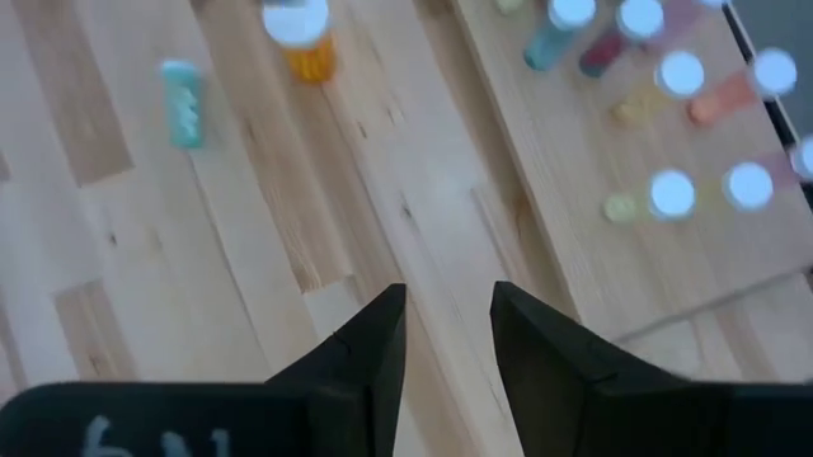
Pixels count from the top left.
> A crop window starts centred on the image; to bring it closer to the white cap located at column 670, row 191, should it slide right or left?
Right
> Which direction, right or left, would the small bottle located at column 297, row 19 need to go to end up on the other side of the white cap located at column 670, row 191 as seen by the camera?
Right
